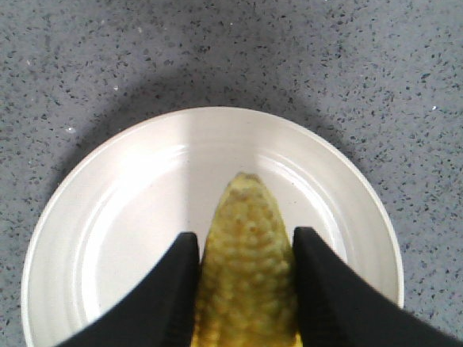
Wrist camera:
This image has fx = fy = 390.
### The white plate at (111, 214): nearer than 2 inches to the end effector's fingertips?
no

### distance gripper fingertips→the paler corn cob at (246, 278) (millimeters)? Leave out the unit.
23

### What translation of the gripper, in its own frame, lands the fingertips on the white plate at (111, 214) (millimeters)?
72 left, then 39 down, then 90 forward

